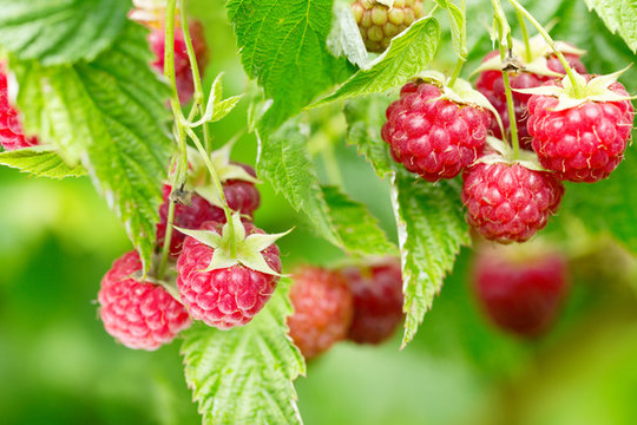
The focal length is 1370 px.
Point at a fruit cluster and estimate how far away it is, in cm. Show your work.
Location: (540, 119)
Opposite edges: (392, 150), (632, 119)
Apparent span = sqrt((632 - 392)^2 + (150 - 119)^2) = 242 px
Real span ≈ 4.5 cm
Distance = focal length * real span / apparent span = 1370 * 4.5 / 242 = 25.5 cm
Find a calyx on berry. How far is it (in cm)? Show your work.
Location: (585, 93)
Opposite edges: (516, 90), (635, 96)
Apparent span = sqrt((635 - 516)^2 + (96 - 90)^2) = 119 px
Real span ≈ 2.2 cm
Distance = focal length * real span / apparent span = 1370 * 2.2 / 119 = 25.3 cm
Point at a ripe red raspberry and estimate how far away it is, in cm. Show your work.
Location: (518, 98)
Opposite edges: (491, 128), (571, 53)
Apparent span = sqrt((571 - 491)^2 + (128 - 53)^2) = 110 px
Real span ≈ 2.2 cm
Distance = focal length * real span / apparent span = 1370 * 2.2 / 110 = 27.4 cm
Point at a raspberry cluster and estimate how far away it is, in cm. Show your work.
Location: (345, 306)
Opposite edges: (288, 322), (400, 289)
Apparent span = sqrt((400 - 288)^2 + (322 - 289)^2) = 117 px
Real span ≈ 2.8 cm
Distance = focal length * real span / apparent span = 1370 * 2.8 / 117 = 32.8 cm
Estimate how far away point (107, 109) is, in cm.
22.4
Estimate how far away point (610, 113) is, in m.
0.251
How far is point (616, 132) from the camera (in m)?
0.251
